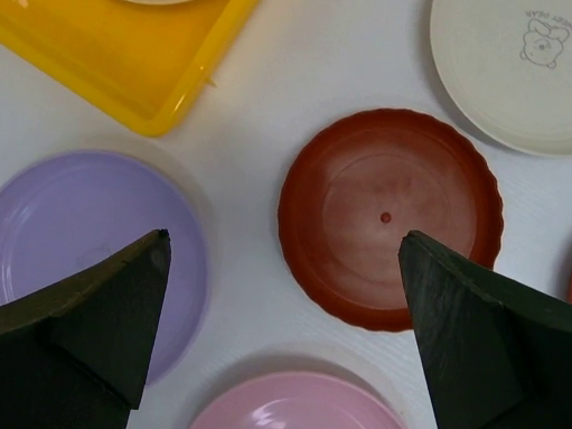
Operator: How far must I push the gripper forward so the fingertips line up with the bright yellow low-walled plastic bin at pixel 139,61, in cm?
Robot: About 24.0 cm along the axis.
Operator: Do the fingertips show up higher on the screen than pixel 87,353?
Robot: Yes.
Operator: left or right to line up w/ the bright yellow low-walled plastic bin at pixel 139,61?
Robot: left
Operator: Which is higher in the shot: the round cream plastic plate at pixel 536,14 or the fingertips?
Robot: The round cream plastic plate at pixel 536,14 is higher in the shot.
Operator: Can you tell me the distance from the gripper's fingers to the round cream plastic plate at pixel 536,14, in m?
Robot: Distance is 0.331 m.
